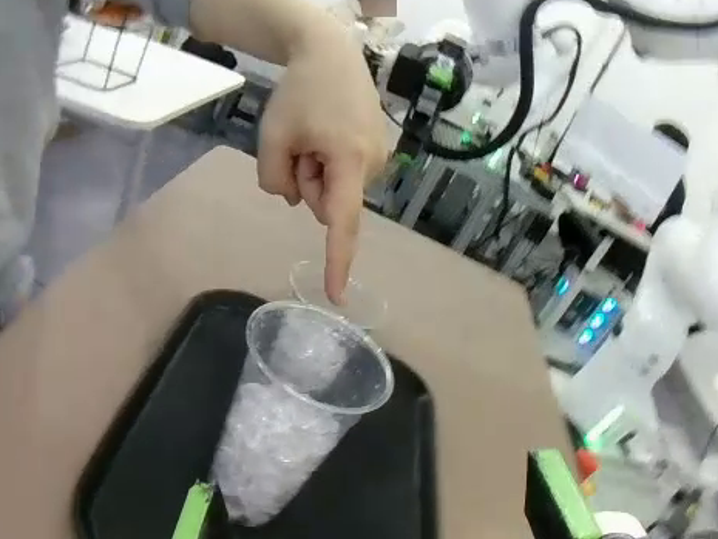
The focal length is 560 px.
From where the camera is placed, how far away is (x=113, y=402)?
40.6 cm

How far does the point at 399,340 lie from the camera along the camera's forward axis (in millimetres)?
659

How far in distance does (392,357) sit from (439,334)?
0.430 feet

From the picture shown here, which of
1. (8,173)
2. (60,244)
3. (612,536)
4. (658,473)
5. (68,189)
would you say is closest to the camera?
(612,536)

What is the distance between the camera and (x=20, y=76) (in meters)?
0.363

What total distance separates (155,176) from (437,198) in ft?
4.562

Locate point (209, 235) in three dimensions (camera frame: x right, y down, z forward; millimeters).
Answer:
(-183, -43, 670)

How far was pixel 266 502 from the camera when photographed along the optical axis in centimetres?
34.7

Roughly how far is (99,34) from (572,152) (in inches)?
80.76

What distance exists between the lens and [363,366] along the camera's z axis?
35.2 centimetres

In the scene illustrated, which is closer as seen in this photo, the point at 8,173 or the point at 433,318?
the point at 8,173

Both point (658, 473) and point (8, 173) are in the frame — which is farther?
point (658, 473)

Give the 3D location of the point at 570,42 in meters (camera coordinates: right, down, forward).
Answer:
(0.888, -0.972, 2.128)

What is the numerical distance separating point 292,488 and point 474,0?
2.037 ft

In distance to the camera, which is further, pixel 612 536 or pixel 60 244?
pixel 60 244

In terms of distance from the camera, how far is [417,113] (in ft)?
1.993

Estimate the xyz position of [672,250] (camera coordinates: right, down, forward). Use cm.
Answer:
(48.4, -3.5, 77.4)

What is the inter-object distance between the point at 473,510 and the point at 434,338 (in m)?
0.261

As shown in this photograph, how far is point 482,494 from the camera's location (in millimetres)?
494

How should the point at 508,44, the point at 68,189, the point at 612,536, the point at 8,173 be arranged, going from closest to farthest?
the point at 612,536
the point at 8,173
the point at 508,44
the point at 68,189

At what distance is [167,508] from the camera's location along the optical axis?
0.348m

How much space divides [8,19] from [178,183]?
1.420 ft

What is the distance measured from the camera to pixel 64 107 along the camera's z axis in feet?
2.687
